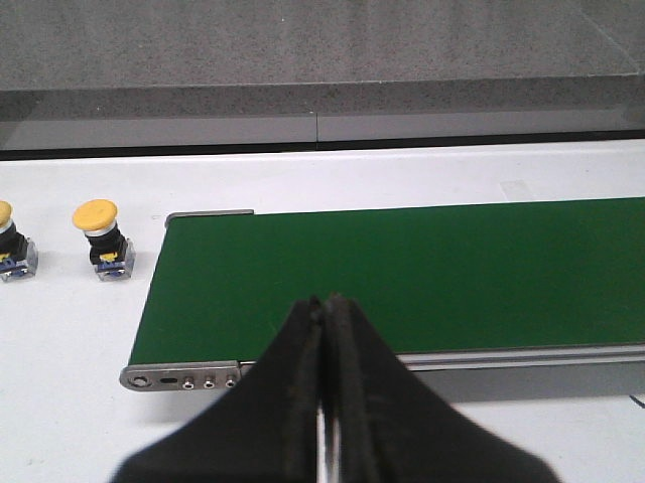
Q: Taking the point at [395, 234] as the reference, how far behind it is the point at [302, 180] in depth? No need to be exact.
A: Something like 17 centimetres.
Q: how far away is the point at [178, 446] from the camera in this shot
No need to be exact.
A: I'd say 6 centimetres.
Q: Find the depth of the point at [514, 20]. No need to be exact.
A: Roughly 69 centimetres from the viewpoint.
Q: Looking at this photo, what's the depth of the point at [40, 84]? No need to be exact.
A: I'd say 58 centimetres.
